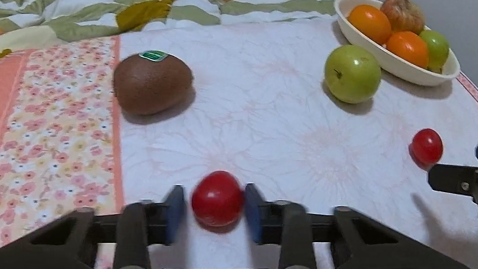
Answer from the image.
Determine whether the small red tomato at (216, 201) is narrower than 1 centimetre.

No

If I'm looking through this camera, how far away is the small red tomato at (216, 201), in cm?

14.2 centimetres

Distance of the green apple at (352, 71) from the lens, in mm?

214 millimetres

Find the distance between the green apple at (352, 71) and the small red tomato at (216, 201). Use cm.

16.0 centimetres

